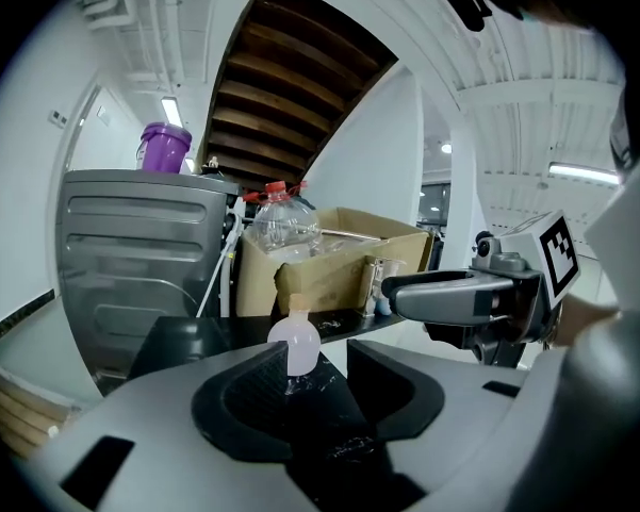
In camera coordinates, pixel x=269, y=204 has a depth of 0.491 meters.
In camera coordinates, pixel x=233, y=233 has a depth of 0.402 meters.
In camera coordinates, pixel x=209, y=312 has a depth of 0.373 meters.
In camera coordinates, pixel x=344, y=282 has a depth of 0.456 meters.
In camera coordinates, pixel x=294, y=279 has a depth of 0.389 meters.
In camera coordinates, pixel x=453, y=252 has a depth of 1.378 meters.
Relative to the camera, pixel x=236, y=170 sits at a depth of 1.880 meters.
